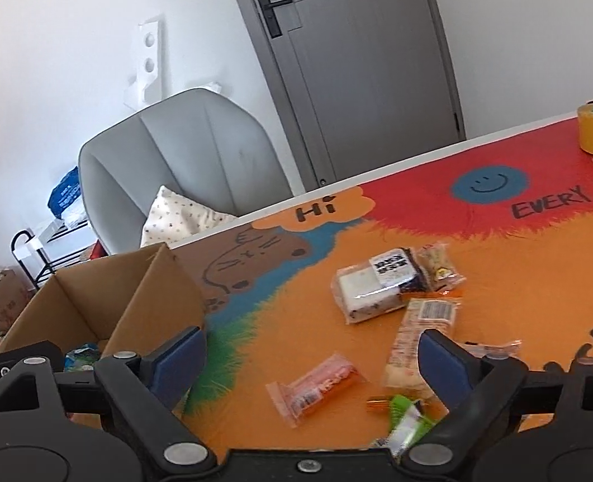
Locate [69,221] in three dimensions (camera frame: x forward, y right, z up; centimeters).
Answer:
(190.5, -116.2, 9.4)

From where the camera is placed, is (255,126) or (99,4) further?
(99,4)

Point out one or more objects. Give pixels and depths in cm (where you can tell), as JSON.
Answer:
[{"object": "orange-red packet", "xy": [314, 385], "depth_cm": 27.3}, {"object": "small patterned packet", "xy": [437, 267], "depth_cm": 33.4}, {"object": "black label", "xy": [374, 284], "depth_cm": 33.4}, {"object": "green-and-white wrapper", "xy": [408, 420], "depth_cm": 21.3}, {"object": "long pale biscuit packet", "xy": [412, 338]}, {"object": "blue smiley", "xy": [487, 182], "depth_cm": 45.0}]

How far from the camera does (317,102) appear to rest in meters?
1.867

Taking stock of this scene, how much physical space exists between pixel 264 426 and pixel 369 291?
0.134 meters

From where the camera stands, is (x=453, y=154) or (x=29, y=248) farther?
(x=29, y=248)

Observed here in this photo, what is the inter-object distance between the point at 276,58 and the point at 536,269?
1699 millimetres

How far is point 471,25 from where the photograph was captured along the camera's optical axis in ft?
4.596

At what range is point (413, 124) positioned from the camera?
194.6cm

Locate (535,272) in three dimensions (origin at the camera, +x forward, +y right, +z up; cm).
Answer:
(30.8, 20.0, -2.7)

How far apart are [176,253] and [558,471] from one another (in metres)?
0.559

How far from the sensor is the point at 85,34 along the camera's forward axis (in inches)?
63.78

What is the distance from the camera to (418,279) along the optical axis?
1.043ft

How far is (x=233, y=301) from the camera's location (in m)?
0.425

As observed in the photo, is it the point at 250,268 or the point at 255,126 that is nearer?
the point at 250,268

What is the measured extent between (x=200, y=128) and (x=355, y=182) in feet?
1.761

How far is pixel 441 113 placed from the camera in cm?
192.1

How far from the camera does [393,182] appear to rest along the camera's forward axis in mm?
529
